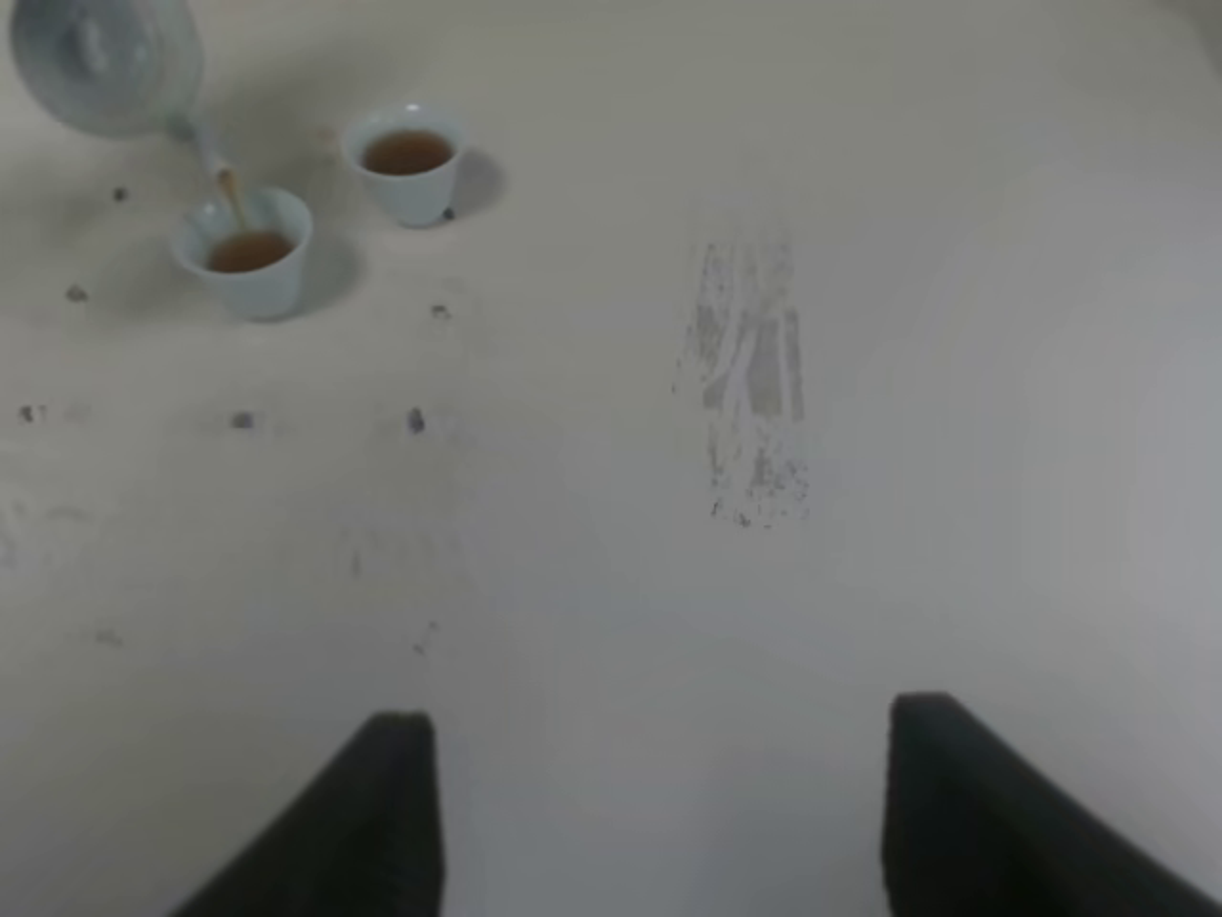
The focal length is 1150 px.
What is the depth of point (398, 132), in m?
0.534
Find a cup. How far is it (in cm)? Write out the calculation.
Position in the image: (417, 199)
Edges: (378, 111), (448, 207)
Apparent size = √((448 − 378)² + (207 − 111)²) = 119 px
True size ≈ 5.3 cm
Distance from the camera = focal length × true size ÷ apparent size = 1150 × 5.3 ÷ 119 = 51.2 cm
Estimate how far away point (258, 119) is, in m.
0.606
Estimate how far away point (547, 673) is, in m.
0.403
